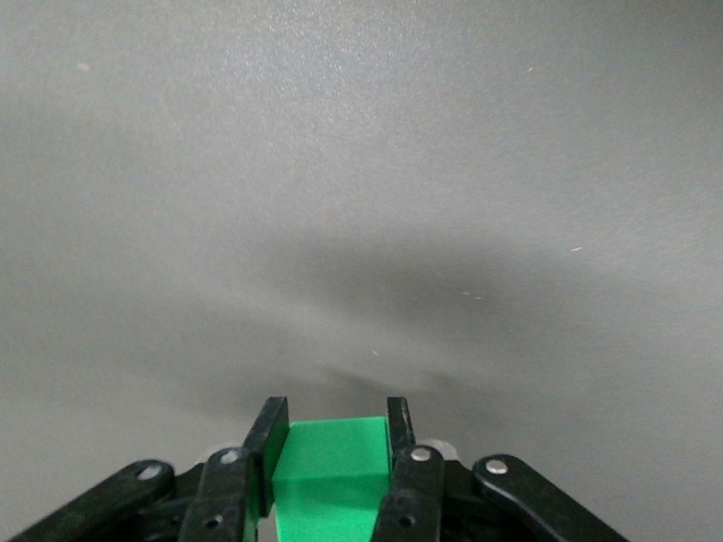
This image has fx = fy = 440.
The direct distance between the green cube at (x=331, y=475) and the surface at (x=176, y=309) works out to thirteen centimetres.
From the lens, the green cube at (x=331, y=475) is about twelve centimetres away.
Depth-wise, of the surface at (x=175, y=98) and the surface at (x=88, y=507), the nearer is the surface at (x=88, y=507).
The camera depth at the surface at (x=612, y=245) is nineteen centimetres.
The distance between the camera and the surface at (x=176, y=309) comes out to twenty-one centimetres.
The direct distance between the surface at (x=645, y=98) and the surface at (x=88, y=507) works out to twenty-three centimetres.
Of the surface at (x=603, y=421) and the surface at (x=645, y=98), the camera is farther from the surface at (x=603, y=421).
